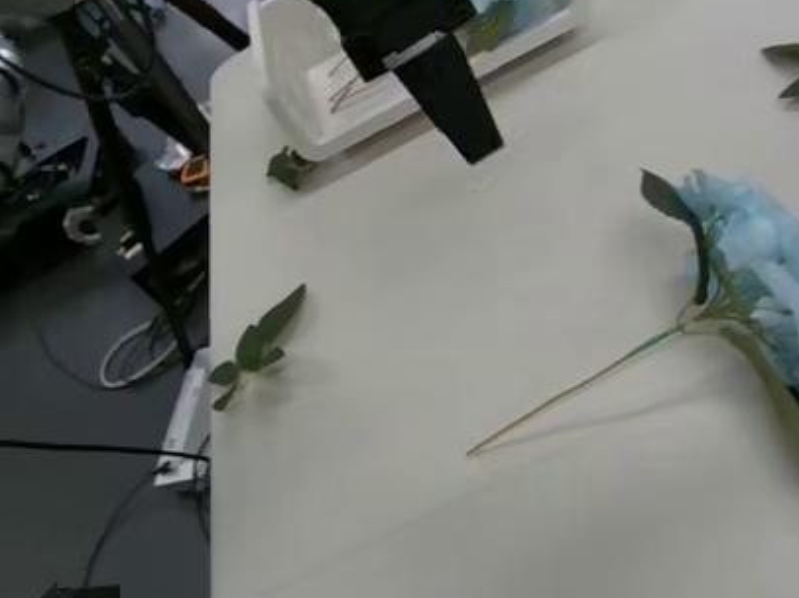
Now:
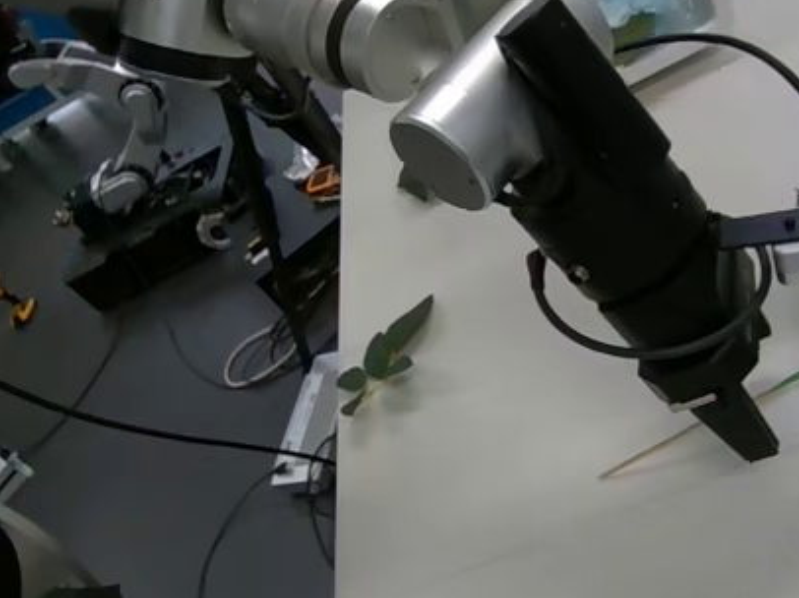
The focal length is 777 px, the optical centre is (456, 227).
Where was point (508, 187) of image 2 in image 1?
moved
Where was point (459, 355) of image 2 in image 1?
[332, 343]
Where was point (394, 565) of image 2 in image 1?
[271, 556]
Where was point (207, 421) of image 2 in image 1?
[84, 425]
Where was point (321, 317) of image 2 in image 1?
[202, 311]
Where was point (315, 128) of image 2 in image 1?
[183, 117]
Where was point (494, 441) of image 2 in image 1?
[367, 426]
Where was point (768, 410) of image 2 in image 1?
[621, 376]
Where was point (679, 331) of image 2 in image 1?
moved
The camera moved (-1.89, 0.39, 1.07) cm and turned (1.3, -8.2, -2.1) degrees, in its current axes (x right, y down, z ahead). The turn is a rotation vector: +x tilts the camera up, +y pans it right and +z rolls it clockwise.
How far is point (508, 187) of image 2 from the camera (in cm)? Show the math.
In image 1: it moved, so can't triangulate
Estimated depth ~ 39.8 cm
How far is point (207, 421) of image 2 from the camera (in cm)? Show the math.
In image 1: (84, 425)
Lens distortion: small
Without the rotation = (84, 425) rotated by (-1.3, 8.2, 2.1) degrees = (204, 421)
Parallax in x = 204 - 207 = -3 px, too small to triangulate
Estimated depth ~ 204.6 cm
